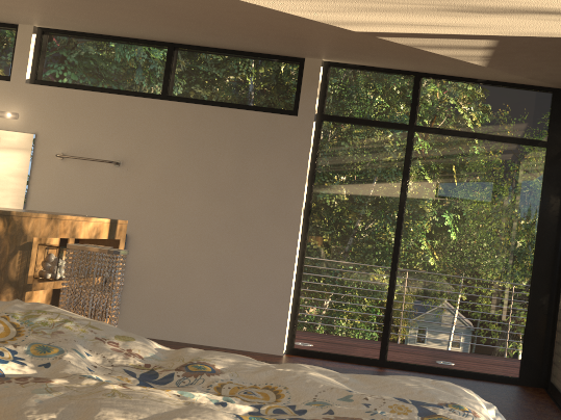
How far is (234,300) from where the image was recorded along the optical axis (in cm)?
771

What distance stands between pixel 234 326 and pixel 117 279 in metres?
3.56

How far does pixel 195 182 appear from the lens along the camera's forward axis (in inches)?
307

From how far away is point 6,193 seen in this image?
26.4ft

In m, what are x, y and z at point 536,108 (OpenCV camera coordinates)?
(2.13, -0.85, 7.47)

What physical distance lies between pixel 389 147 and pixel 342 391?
5.18 metres

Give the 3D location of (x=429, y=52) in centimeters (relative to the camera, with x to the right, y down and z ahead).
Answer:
(97, -104, 596)

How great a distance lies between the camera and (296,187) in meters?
7.66

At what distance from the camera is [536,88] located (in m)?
7.46

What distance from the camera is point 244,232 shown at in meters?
7.72

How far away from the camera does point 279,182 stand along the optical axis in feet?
25.2

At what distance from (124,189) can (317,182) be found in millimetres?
1610

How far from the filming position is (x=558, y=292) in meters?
7.37

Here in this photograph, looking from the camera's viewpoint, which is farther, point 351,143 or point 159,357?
point 351,143

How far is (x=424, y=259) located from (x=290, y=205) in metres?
1.19

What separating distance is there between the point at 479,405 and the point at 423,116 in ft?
16.4

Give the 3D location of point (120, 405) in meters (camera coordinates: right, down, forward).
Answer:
(-0.34, 0.42, 2.05)

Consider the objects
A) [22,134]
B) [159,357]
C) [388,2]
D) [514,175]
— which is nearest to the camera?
[159,357]

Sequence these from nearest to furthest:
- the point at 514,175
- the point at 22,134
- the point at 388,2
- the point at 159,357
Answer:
1. the point at 159,357
2. the point at 388,2
3. the point at 514,175
4. the point at 22,134

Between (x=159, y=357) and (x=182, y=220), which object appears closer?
(x=159, y=357)

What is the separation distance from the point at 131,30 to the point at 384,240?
2.61m

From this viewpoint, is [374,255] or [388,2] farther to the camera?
[374,255]

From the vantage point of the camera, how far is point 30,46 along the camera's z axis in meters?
8.09
